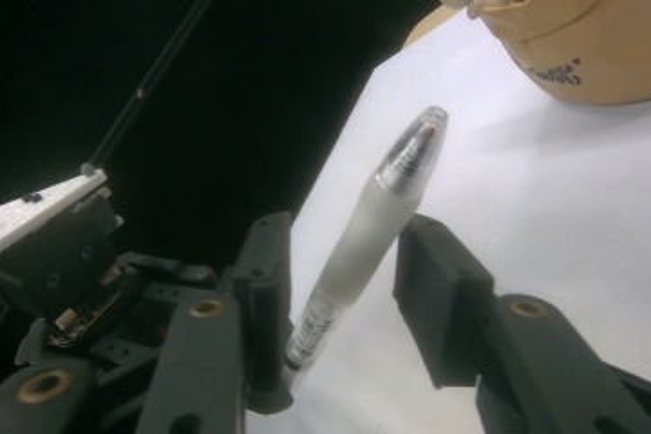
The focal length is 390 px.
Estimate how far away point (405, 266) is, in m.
0.094
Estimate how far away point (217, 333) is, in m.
0.061
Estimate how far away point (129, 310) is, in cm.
19.2
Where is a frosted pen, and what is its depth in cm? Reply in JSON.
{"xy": [393, 190], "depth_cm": 7.8}
